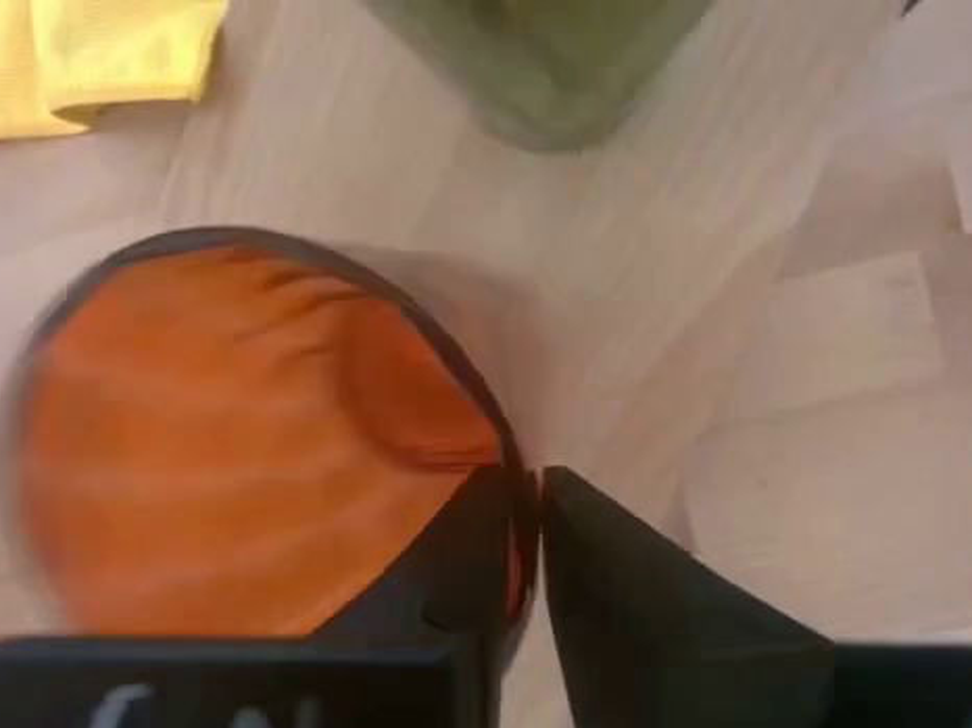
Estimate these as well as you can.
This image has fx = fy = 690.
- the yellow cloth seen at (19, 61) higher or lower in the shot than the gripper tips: higher
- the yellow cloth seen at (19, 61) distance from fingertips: 28.2 cm
